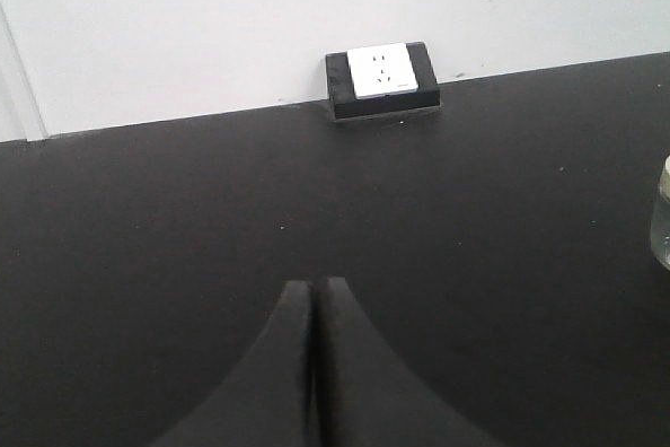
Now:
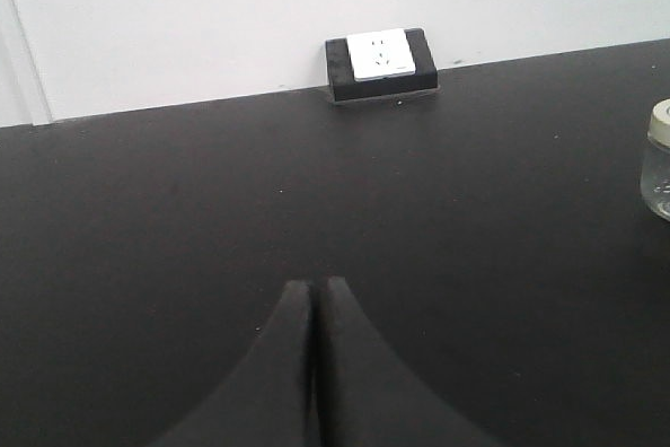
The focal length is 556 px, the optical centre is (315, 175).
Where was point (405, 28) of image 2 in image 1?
[407, 42]
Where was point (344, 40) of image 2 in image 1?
[345, 54]
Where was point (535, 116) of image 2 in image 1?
[539, 142]
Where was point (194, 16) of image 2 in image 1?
[191, 30]
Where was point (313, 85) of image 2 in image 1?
[312, 99]
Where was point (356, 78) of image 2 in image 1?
[357, 96]
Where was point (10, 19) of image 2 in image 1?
[2, 34]
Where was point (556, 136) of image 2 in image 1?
[561, 166]
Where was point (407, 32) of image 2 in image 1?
[409, 46]
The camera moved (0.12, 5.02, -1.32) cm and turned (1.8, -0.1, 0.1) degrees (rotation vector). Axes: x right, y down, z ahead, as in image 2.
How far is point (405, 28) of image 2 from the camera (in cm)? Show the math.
In image 1: (407, 42)
Lens distortion: small
Corrected for the turn = (407, 42) rotated by (-1.8, 0.1, -0.1) degrees = (407, 60)
Shift in y = 60 - 28 = 32 px
Pixels from centre = 60 - 175 = -115 px
Depth = (focal length * move down - pixels from centre * move ahead) / shift = (556 * 5.02 - (-115) * (-1.32)) / 32 = (2791.12 - 151.8) / 32 = 2639.32 / 32 = 82.5 cm
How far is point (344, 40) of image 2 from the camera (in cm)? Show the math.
In image 1: (345, 54)
Lens distortion: small
Corrected for the turn = (345, 54) rotated by (-1.8, 0.1, -0.1) degrees = (346, 72)
Shift in y = 72 - 40 = 32 px
Pixels from centre = 72 - 175 = -103 px
Depth = (focal length * move down - pixels from centre * move ahead) / shift = (556 * 5.02 - (-103) * (-1.32)) / 32 = (2791.12 - 135.96) / 32 = 2655.16 / 32 = 83.0 cm
